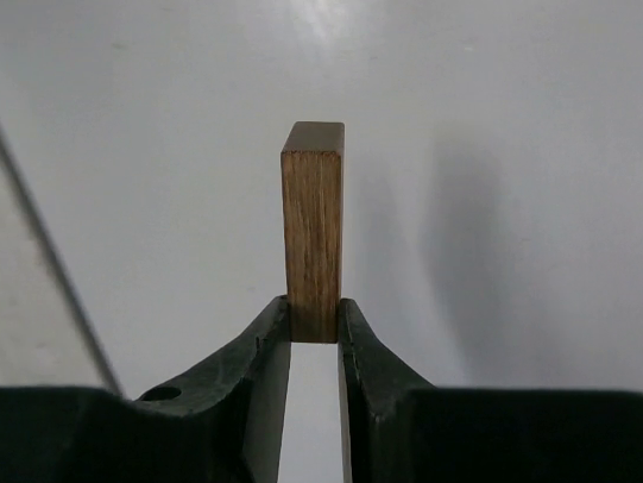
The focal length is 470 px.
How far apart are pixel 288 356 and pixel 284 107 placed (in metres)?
0.17

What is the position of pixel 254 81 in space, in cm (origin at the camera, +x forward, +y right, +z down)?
(23.7, -3.3, -8.0)

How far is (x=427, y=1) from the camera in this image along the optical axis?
197 millimetres

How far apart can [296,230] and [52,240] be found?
0.891 feet

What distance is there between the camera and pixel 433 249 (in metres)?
0.23

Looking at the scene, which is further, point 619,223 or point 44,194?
point 44,194

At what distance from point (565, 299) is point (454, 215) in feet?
0.21

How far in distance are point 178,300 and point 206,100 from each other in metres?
0.13

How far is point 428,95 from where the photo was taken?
20.9cm

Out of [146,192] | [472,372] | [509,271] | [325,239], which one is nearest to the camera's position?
[325,239]

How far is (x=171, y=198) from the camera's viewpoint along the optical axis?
279 mm

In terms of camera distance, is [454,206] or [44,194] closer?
[454,206]

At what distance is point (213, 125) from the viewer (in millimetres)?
253

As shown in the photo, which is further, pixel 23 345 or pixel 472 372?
pixel 23 345

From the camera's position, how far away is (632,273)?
202mm

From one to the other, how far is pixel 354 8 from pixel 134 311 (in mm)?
236

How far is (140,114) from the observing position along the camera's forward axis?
268 millimetres

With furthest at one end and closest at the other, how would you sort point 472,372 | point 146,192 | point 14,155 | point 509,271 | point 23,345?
point 23,345 → point 14,155 → point 146,192 → point 472,372 → point 509,271

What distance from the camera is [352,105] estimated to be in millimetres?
223

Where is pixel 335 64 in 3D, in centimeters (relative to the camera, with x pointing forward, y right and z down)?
(22.0, 0.7, -8.2)

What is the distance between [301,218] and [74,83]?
228 millimetres

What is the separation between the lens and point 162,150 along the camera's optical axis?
27.0cm

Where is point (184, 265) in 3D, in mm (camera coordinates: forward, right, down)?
(292, -85, 15)
